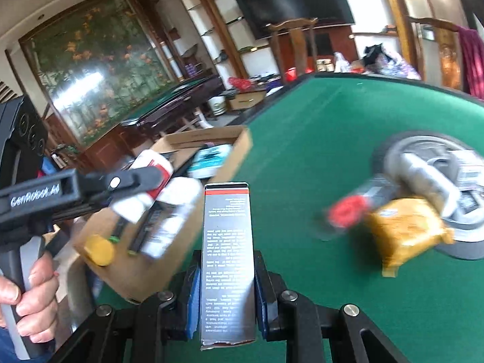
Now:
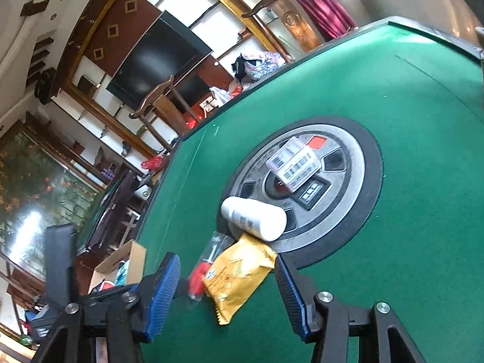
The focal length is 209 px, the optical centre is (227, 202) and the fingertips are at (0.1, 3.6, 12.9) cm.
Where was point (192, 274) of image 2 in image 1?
[340, 202]
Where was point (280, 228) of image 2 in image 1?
[449, 213]
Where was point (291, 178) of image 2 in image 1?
[460, 179]
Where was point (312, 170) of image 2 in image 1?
[472, 186]
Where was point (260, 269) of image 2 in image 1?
[438, 237]
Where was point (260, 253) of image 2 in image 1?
[438, 222]
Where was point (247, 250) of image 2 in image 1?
[429, 212]
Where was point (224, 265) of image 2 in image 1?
[408, 213]
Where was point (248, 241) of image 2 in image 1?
[427, 204]
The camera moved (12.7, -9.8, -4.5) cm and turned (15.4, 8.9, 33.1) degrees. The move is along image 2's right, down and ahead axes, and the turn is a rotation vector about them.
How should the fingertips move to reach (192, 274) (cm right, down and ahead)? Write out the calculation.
Same point in image 1: (340, 202)
Lens distortion: too large to triangulate
Depth ≈ 25.7 cm
Right of the camera ≈ -4.4 cm
Down from the camera ≈ 9.3 cm
Offset = (right, down, depth) − fingertips = (-4.4, 9.3, 25.7) − (0.1, 3.6, 12.9) = (-4.5, 5.7, 12.8) cm
Between the fingers? no
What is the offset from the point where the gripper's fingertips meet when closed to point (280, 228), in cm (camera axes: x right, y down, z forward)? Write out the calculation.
Same point in image 1: (449, 213)
Lens distortion: too large to triangulate
Depth ≈ 20.2 cm
Right of the camera ≈ 5.3 cm
Down from the camera ≈ 2.6 cm
Offset = (right, down, depth) − fingertips = (5.3, 2.6, 20.2) − (0.1, 3.6, 12.9) = (5.2, -1.0, 7.3) cm
Between the fingers? no
